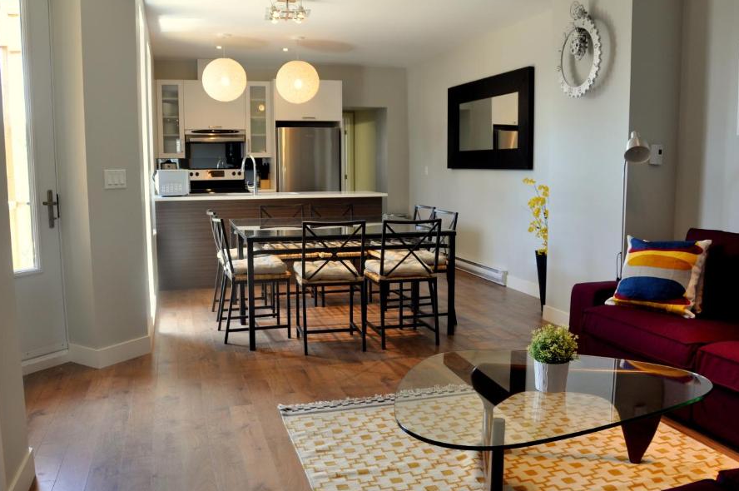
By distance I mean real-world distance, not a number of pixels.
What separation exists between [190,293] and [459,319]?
2657 millimetres

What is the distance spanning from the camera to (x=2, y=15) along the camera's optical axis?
3.86 meters

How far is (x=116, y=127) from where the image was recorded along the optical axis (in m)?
4.21

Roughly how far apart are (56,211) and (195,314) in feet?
5.37

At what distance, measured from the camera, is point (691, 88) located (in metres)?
4.30

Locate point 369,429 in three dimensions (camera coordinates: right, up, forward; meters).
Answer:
(0.00, -0.84, 3.15)

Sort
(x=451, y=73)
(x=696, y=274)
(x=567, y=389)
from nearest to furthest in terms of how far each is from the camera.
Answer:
1. (x=567, y=389)
2. (x=696, y=274)
3. (x=451, y=73)

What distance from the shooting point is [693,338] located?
3.09 m

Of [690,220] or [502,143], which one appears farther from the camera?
[502,143]

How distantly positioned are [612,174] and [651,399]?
2438 mm

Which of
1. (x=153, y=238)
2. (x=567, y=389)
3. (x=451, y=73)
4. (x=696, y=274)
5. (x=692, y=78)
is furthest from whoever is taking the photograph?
(x=451, y=73)

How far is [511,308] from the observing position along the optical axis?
5.81 meters

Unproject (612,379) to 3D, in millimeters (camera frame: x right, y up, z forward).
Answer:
(917, -505, 2598)

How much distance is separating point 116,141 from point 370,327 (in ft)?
6.80

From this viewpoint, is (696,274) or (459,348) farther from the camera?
(459,348)

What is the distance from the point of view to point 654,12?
4.28 metres

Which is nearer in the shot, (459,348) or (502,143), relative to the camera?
(459,348)

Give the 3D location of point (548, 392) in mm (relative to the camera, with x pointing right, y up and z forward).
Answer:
(635, -523, 2448)

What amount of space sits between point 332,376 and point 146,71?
3.62 meters

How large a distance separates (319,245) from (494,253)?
2661 mm

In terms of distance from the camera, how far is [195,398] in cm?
363

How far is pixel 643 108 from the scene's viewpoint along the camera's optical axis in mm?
4323

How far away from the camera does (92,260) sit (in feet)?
13.5
